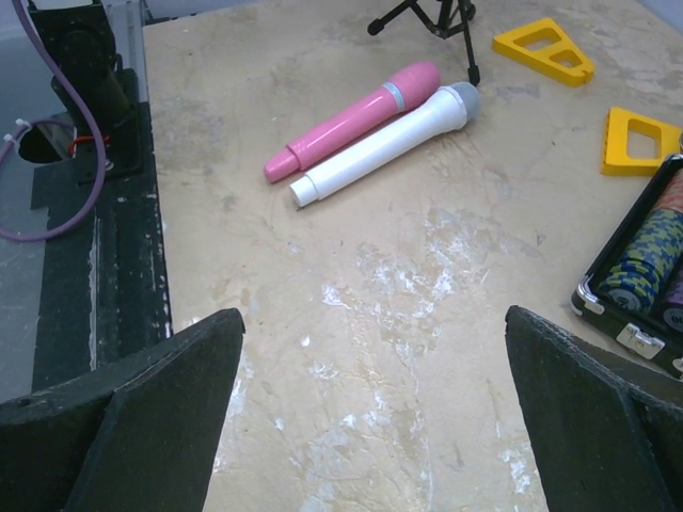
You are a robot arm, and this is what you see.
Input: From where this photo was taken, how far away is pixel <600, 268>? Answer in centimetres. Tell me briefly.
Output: 36.7 centimetres.
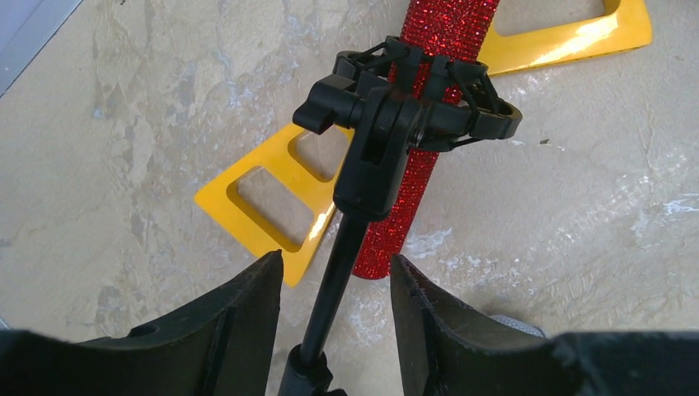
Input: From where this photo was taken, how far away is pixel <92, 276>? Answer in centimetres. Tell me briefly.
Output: 29.2 centimetres.
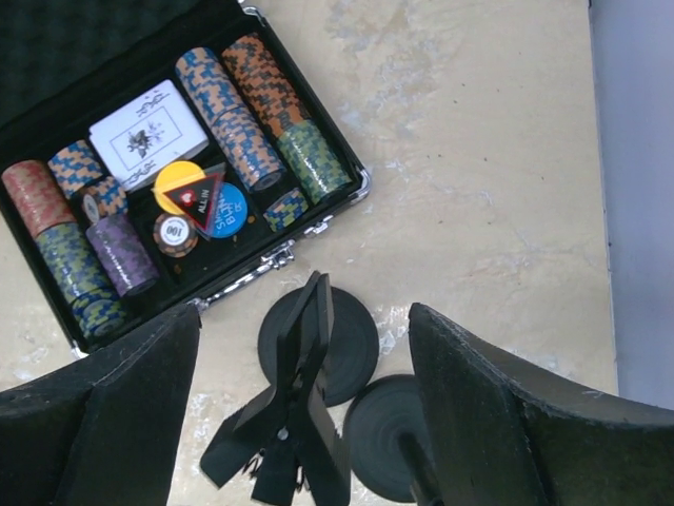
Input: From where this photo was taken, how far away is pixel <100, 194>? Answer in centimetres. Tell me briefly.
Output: 39.0 centimetres.
